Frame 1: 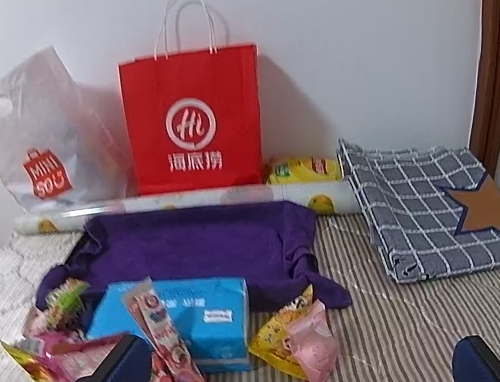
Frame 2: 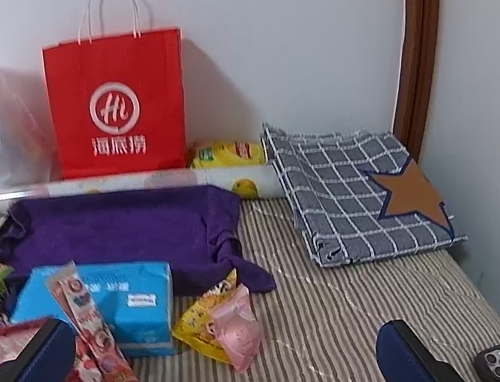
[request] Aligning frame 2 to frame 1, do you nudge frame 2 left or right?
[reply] Right
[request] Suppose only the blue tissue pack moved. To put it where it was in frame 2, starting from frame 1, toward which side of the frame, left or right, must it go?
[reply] Left
